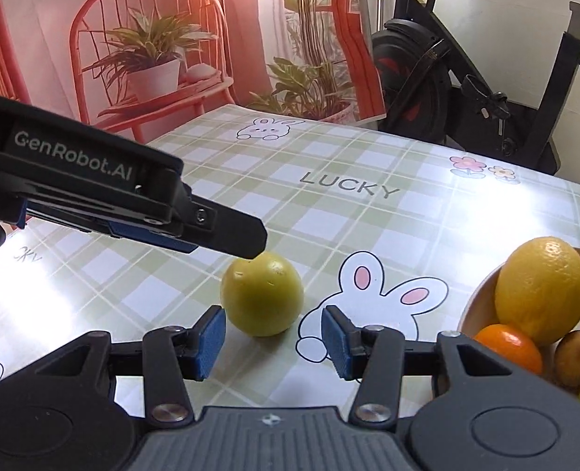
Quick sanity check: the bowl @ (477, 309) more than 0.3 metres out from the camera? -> no
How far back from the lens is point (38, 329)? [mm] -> 199 millimetres
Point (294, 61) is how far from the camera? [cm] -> 94.4 centimetres
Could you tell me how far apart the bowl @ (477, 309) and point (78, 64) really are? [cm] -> 83.4 centimetres
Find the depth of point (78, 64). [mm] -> 603 millimetres
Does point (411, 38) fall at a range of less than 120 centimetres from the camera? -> yes
